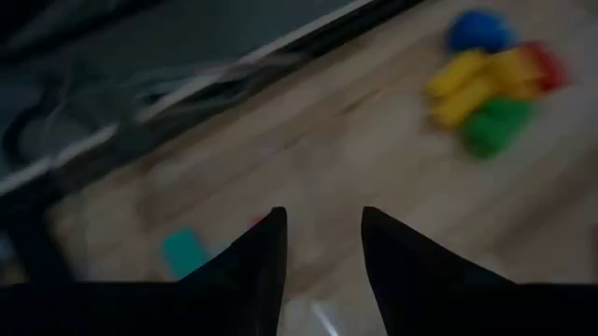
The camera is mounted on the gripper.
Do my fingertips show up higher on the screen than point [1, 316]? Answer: Yes.
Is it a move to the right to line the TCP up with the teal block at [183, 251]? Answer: No.
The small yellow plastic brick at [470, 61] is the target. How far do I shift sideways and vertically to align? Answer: 16.9 centimetres to the right / 5.6 centimetres up.
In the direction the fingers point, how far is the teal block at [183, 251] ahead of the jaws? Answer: 10.8 centimetres.
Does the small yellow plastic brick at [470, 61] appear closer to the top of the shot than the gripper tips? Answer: Yes.
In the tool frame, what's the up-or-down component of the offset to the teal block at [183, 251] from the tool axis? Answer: 8.8 centimetres down.
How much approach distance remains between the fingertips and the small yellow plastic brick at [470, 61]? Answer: 24.4 centimetres.
